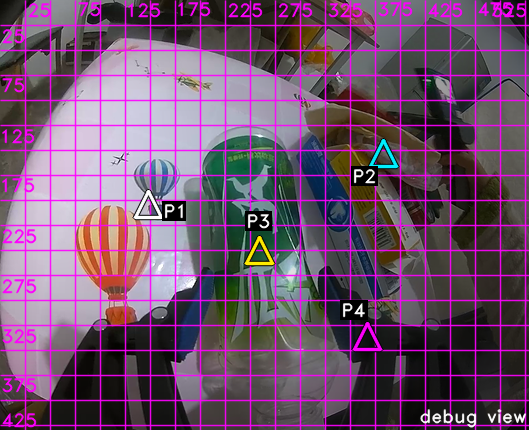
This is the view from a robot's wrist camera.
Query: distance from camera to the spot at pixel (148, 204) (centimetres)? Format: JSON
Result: {"answer_cm": 14.9}
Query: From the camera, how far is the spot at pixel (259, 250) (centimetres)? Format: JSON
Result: {"answer_cm": 11.3}
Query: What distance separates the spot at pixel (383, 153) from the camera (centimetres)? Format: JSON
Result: {"answer_cm": 18.0}
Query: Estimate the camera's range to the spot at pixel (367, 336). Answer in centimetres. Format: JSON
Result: {"answer_cm": 6.5}
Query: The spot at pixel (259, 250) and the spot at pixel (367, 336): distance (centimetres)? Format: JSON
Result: {"answer_cm": 6.9}
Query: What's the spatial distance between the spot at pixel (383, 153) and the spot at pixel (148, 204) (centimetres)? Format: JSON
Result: {"answer_cm": 21.6}
